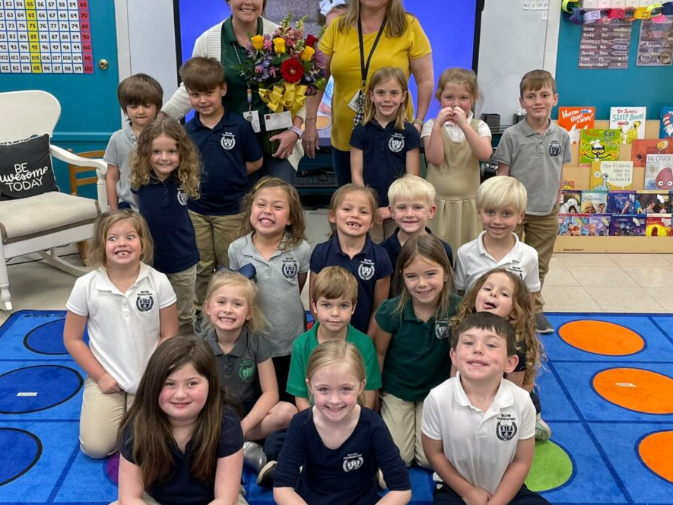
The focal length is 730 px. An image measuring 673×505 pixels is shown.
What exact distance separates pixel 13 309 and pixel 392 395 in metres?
2.25

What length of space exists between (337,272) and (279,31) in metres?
1.26

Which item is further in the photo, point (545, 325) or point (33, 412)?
point (545, 325)

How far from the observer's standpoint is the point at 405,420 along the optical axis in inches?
105

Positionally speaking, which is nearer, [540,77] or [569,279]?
[540,77]

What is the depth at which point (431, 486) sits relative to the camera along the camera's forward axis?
2524 millimetres

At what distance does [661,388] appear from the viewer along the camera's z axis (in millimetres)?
3118

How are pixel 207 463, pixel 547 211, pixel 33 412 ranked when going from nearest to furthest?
1. pixel 207 463
2. pixel 33 412
3. pixel 547 211

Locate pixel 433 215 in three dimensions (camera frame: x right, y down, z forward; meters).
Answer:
(0.41, -0.16, 3.08)

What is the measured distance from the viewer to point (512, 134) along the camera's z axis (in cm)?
353

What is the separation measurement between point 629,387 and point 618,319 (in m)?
0.74

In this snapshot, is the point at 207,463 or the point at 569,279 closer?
the point at 207,463

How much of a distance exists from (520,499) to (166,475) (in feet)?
3.43

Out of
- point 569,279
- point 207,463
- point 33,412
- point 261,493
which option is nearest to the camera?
point 207,463

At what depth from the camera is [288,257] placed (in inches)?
111

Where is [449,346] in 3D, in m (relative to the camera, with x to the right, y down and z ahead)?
(0.40, 0.34, 2.61)

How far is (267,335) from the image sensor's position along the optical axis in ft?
8.64

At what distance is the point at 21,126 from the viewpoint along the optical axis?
4.36 m

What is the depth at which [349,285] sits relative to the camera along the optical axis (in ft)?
8.03

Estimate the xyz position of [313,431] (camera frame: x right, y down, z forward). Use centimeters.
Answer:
(-6, 50, 205)

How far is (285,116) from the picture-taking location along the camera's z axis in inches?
129

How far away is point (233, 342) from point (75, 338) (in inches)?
24.2

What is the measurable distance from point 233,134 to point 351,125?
56 cm
